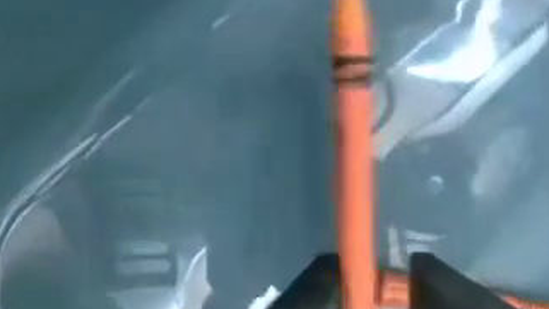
<question>How far away from the viewer does the orange crayon seen at [353, 156] sit?
(a) 18.3 centimeters (b) 5.9 centimeters (c) 3.4 centimeters (d) 10.4 centimeters</question>
<answer>d</answer>
<question>I'd like the distance from the camera to pixel [298, 265].
(a) 14.4 centimeters (b) 3.4 centimeters (c) 29.8 centimeters (d) 7.0 centimeters</question>
<answer>a</answer>
<question>Along the viewing direction, how far away is pixel [289, 209]?
(a) 7.6 centimeters (b) 4.0 centimeters (c) 14.3 centimeters (d) 2.1 centimeters</question>
<answer>c</answer>
<question>How far does the camera sit from pixel [288, 233]?
(a) 14.4 centimeters (b) 30.8 centimeters (c) 66.1 centimeters</question>
<answer>a</answer>
